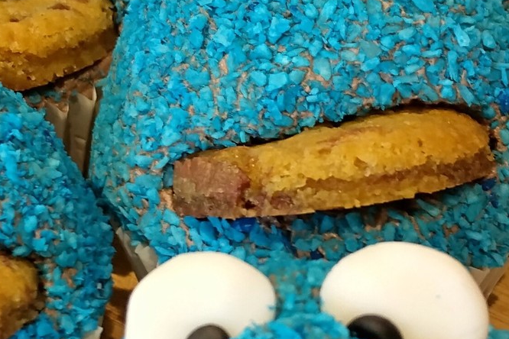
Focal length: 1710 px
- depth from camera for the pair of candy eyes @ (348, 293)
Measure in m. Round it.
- The pair of candy eyes @ (348, 293) sits about 0.22 m away.
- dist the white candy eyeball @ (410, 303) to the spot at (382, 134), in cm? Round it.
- I get 4 cm.
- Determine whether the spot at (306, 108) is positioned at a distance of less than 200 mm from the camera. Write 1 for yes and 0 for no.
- 0
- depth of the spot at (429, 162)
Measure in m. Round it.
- It's about 0.24 m away.
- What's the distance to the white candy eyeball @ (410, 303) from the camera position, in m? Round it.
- Approximately 0.21 m.
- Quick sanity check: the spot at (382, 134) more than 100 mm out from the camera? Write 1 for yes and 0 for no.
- 1
